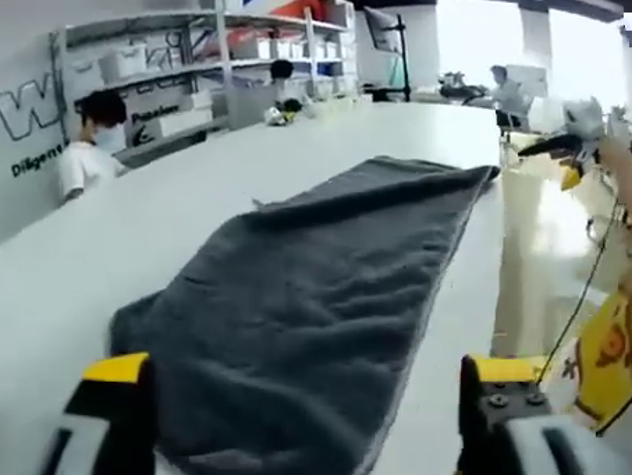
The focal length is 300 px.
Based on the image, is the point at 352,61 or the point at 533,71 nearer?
the point at 533,71

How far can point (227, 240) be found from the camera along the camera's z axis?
1.354 ft

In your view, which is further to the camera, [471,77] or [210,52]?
[471,77]

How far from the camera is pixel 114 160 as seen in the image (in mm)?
1293

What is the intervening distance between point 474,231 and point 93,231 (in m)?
0.806

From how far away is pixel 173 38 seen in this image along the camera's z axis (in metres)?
2.741

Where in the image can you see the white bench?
[50,297]

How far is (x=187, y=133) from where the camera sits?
257.8 cm

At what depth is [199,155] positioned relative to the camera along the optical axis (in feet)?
3.836

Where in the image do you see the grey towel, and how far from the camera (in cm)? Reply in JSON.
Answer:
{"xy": [301, 297], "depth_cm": 31.7}

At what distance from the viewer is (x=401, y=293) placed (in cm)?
31.0

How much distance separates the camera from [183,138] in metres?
2.562

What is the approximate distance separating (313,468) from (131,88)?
290.7 centimetres

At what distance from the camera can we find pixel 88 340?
0.268m

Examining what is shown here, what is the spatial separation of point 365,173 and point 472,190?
10.23 inches

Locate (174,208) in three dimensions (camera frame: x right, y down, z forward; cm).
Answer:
(-33.4, -6.7, 63.4)

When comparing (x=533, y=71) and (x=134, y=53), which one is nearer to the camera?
(x=134, y=53)

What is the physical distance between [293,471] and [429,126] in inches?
60.83

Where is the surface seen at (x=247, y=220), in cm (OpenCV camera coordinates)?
(-10.5, -2.5, 43.9)
